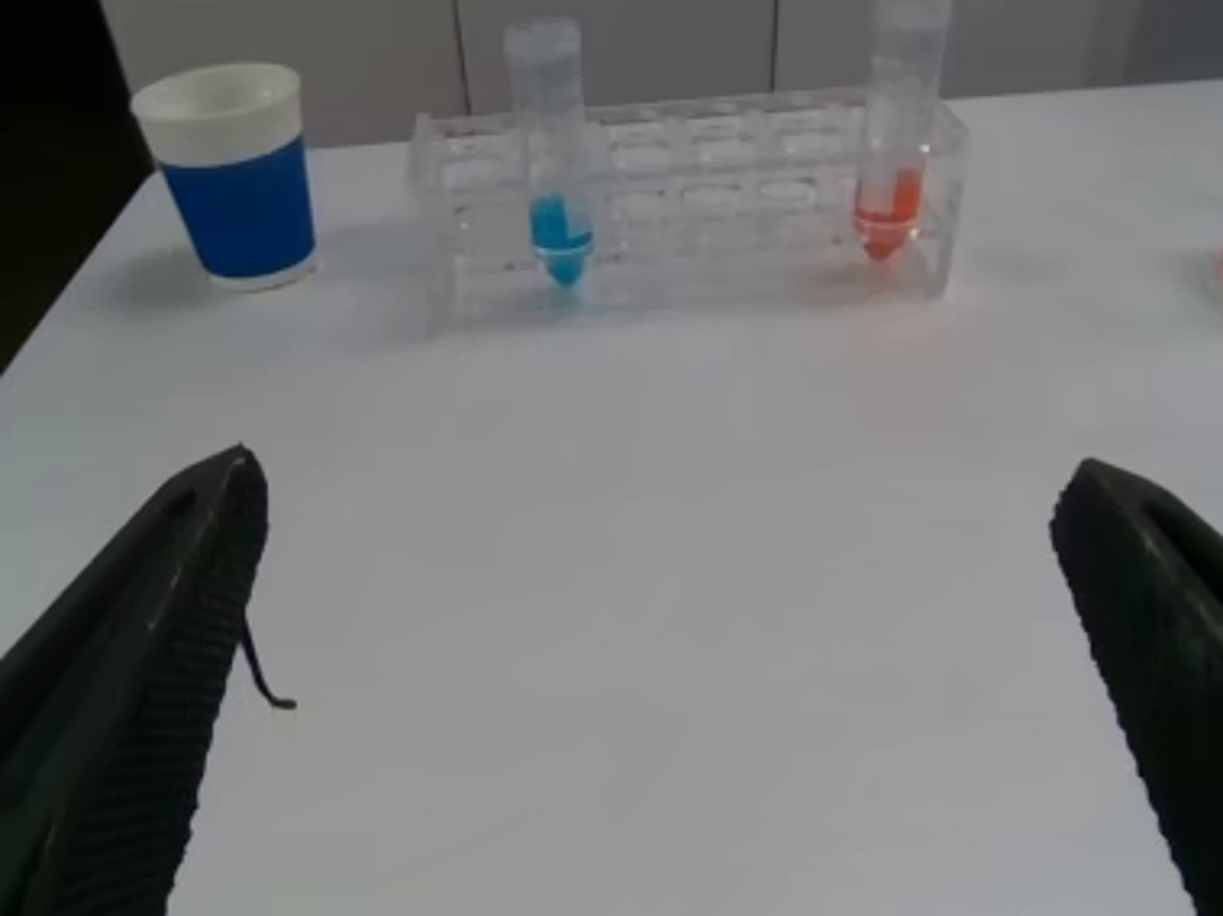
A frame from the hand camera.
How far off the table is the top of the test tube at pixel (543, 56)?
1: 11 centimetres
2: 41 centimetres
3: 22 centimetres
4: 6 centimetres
1
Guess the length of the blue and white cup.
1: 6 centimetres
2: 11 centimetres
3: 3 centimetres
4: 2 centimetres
2
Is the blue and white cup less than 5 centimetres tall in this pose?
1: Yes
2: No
2
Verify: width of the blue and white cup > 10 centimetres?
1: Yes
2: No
2
